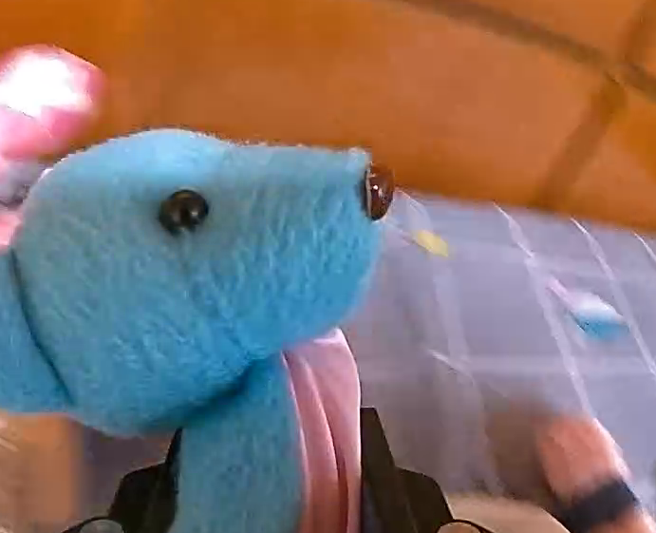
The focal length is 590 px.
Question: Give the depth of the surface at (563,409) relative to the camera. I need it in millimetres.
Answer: 376 mm

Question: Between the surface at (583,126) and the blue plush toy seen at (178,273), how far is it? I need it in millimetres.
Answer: 506 mm

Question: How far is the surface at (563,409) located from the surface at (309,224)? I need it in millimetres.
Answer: 352 mm

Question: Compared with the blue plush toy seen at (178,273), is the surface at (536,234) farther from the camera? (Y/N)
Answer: Y

